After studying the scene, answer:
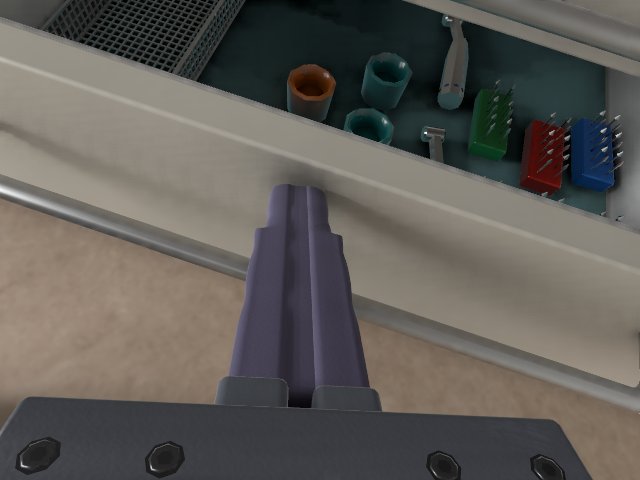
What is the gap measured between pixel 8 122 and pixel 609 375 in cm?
35.0

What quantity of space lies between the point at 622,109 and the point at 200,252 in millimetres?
371

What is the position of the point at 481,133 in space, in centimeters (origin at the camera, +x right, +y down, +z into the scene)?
(12.4, -8.2, 31.9)

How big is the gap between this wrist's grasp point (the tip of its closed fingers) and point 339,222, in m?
0.025

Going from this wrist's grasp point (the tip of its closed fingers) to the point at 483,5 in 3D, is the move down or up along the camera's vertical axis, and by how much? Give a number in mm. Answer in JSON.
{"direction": "up", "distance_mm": 67}

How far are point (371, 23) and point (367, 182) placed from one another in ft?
0.936

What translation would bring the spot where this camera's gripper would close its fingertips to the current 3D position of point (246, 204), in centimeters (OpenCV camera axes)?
(-2.5, -0.2, 2.8)

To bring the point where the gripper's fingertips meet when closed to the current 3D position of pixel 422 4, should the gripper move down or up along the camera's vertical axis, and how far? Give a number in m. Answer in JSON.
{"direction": "up", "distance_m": 0.092}

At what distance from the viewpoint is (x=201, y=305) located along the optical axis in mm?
709

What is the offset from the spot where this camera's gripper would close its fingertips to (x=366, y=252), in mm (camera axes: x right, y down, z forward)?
(32, 20, 34)

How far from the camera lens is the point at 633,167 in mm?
312

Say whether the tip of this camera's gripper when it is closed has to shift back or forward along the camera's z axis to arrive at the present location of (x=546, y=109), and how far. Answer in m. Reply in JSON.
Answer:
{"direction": "forward", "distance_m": 0.191}

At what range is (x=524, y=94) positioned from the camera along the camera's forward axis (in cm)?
36.3

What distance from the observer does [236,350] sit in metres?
0.084

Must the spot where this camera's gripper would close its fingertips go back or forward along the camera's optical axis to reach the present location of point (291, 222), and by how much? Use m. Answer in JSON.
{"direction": "back", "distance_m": 0.032}

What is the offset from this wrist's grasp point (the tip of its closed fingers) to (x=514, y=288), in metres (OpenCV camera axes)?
(0.097, 0.036, 0.021)

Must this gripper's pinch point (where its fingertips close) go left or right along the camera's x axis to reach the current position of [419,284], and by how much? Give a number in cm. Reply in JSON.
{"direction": "right", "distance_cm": 6.1}

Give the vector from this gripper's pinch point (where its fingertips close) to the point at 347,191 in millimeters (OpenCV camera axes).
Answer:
(20, -4, -7)

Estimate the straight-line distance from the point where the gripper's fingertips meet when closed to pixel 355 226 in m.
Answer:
0.030

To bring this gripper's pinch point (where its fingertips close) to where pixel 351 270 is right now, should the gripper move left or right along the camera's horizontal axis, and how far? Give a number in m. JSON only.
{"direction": "right", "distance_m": 0.026}
